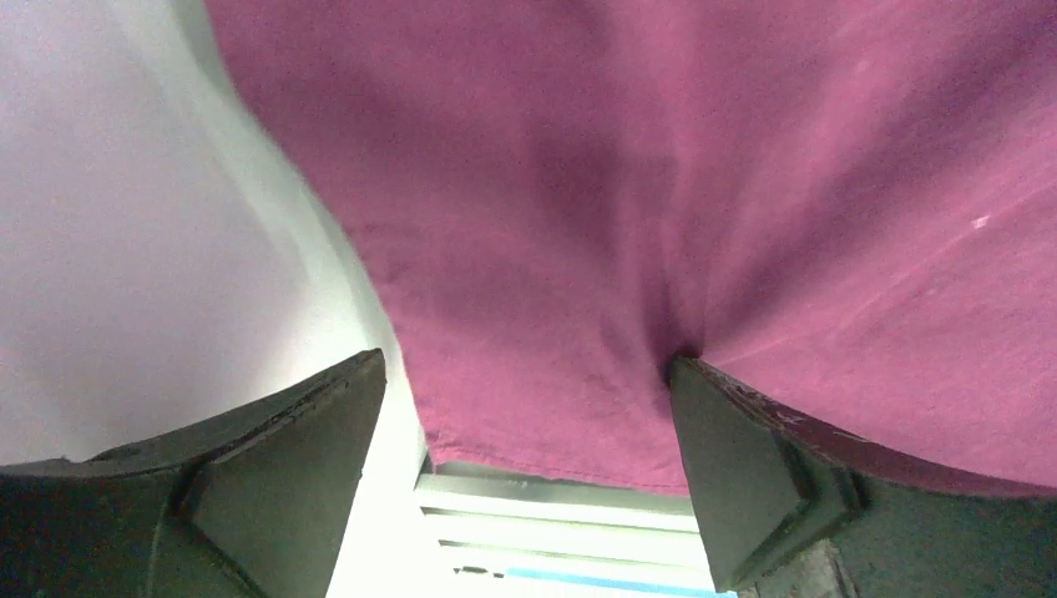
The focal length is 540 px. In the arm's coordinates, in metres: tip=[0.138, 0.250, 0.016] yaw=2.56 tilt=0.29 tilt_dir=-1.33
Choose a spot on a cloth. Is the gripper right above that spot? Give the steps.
Cloth: pixel (628, 181)
Where the gripper would land: (528, 332)
Offset right in the image ~ 0.023 m
Offset up in the image ~ 0.054 m
Image right, in the arm's axes = (cos(yaw), sin(yaw)) = (cos(2.56), sin(2.56)) = (-0.836, 0.549)
Image up, in the arm's axes = (-sin(yaw), cos(yaw)) = (-0.549, -0.836)
Move = offset right * image right + offset up * image up = 0.023 * (-0.836, 0.549) + 0.054 * (-0.549, -0.836) = (-0.049, -0.033) m
Goal = tip + move = (0.138, 0.250) + (-0.049, -0.033) = (0.089, 0.217) m
Length of the move = sqrt((-0.049)**2 + (-0.033)**2) = 0.059 m
Lined up (within 0.02 m)? 0.059 >= 0.02, so no
